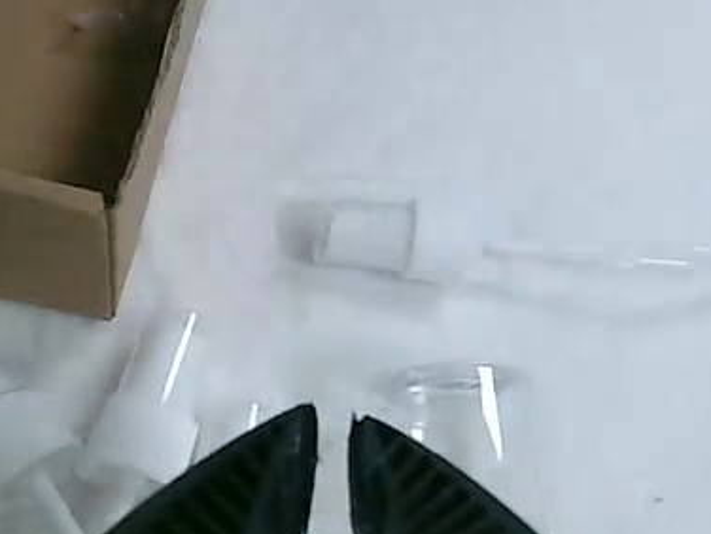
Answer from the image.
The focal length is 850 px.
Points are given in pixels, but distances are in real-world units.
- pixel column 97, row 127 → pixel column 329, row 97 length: 6.6 centimeters.
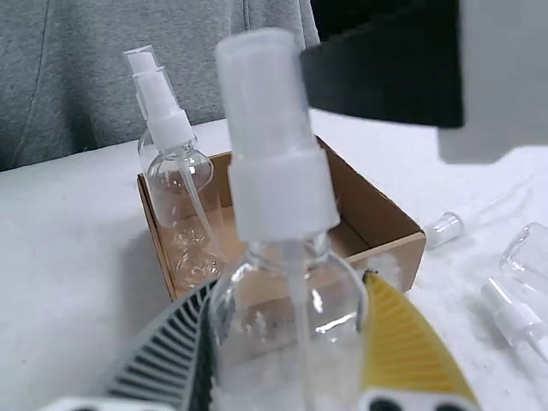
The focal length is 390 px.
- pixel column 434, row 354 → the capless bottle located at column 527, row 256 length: 22.0 centimeters.
